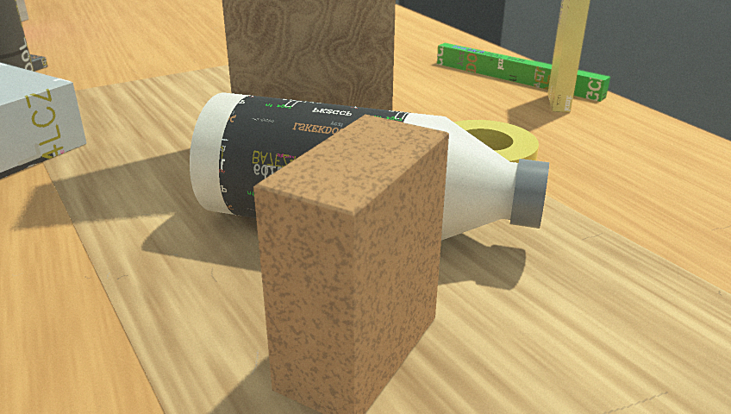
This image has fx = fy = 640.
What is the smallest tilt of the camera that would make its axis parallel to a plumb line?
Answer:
60 deg.
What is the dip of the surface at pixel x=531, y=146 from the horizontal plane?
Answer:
0 deg.
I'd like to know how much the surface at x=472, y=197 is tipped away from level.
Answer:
78 deg.
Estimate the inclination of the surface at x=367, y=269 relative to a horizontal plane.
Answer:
90 deg.
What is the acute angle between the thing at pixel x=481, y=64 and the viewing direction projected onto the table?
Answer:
51 deg.
